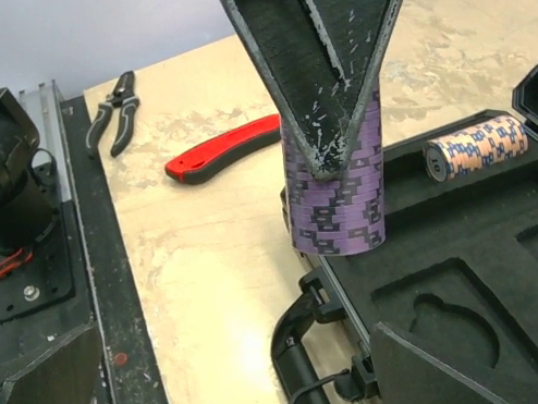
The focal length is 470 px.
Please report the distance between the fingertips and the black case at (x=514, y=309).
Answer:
Around 215 mm.
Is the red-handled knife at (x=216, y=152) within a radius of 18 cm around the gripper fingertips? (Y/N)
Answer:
N.
